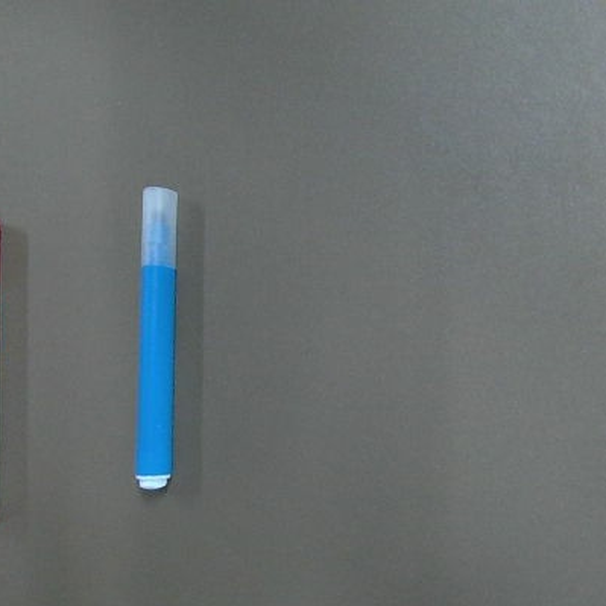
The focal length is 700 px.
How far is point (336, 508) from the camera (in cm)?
30.6
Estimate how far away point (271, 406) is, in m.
0.313
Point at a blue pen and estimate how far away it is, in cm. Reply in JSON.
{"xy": [158, 243], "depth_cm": 31.3}
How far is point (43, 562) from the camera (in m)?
0.322
